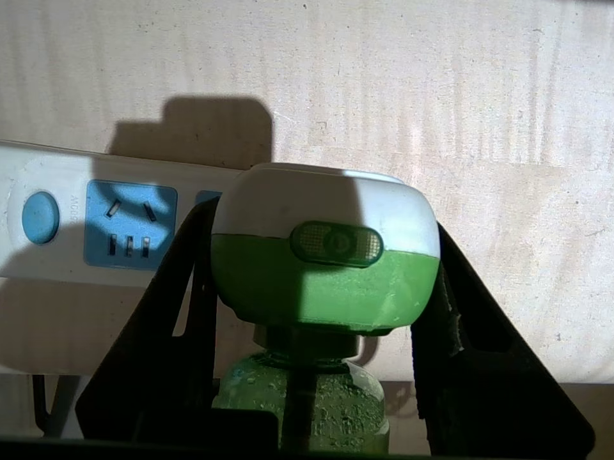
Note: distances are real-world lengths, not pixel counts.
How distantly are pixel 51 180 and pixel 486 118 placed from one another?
201 millimetres

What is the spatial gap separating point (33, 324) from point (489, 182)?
0.787 feet

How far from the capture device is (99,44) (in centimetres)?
17.0

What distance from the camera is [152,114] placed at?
18.0cm

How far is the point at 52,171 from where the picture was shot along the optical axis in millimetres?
153

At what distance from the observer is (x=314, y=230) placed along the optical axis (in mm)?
82

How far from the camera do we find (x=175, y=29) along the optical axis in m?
0.175

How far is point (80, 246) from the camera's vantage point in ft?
0.533

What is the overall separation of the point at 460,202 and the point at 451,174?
0.015m

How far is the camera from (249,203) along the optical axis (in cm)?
8.4

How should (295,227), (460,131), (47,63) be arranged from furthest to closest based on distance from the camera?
(460,131) → (47,63) → (295,227)

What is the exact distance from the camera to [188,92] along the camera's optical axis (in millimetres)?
181

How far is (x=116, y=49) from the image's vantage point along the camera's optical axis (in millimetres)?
172

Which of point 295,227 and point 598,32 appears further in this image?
point 598,32

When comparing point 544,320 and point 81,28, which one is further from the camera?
point 544,320

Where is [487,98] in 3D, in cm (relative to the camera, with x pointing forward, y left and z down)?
(21.0, -8.8, -6.5)

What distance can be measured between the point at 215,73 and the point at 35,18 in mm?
77

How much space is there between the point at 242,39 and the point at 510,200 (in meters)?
0.156

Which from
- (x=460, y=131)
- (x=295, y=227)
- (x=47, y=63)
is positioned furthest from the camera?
(x=460, y=131)

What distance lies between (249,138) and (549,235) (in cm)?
16.7

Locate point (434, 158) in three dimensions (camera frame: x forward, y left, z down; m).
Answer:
(0.211, -0.063, -0.035)

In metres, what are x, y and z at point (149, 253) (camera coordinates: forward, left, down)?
(0.168, 0.066, 0.010)

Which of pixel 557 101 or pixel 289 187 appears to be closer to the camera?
pixel 289 187
